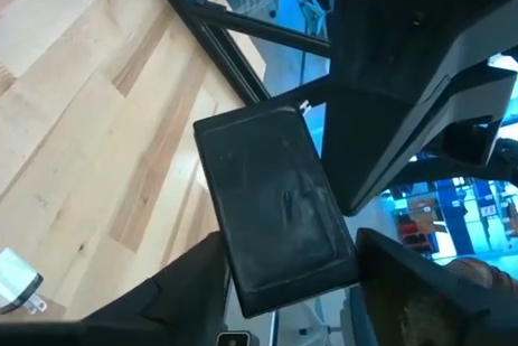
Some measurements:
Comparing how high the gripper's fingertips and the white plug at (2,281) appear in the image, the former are higher.
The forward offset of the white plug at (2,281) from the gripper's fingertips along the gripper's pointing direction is 10.0 cm.
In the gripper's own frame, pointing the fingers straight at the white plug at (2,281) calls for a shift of 17.9 cm to the left and 8.7 cm down.
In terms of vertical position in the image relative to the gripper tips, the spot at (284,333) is further down.
